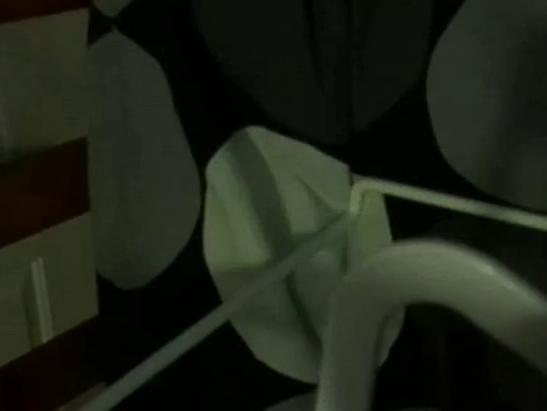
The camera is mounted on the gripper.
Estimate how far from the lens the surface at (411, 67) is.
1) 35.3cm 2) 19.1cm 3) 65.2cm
1
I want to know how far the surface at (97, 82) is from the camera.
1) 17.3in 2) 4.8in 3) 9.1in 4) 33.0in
1
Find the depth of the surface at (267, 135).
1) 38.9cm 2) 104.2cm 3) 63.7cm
1
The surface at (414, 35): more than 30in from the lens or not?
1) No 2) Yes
1
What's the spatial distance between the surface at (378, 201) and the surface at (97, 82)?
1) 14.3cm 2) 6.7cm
1
